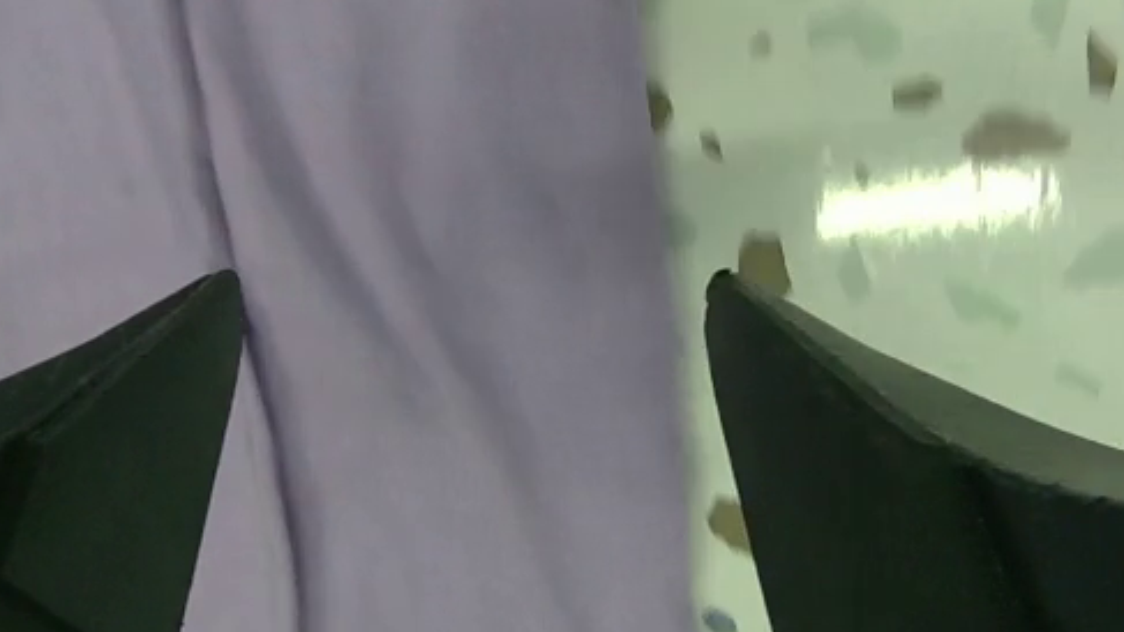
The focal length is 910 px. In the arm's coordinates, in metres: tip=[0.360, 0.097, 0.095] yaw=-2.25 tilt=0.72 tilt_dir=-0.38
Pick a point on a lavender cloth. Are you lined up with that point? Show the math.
Lavender cloth: at (372, 93)
Where the gripper would land if lowered vertically: (558, 198)
Gap right in the image ≈ -0.048 m
Gap up in the image ≈ 0.026 m
Image right, in the arm's axes = (cos(yaw), sin(yaw)) = (cos(-2.25), sin(-2.25)) = (-0.628, -0.778)
Image up, in the arm's axes = (-sin(yaw), cos(yaw)) = (0.778, -0.628)
Move = gap right · image right + gap up · image up = -0.048 · (-0.628, -0.778) + 0.026 · (0.778, -0.628) = (0.050, 0.021) m
New position = tip + move = (0.360, 0.097) + (0.050, 0.021) = (0.410, 0.118) m
Distance to move = √(0.050² + 0.021²) = 0.054 m
Lined up (within 0.02 m)? 0.054 ≥ 0.02, so no
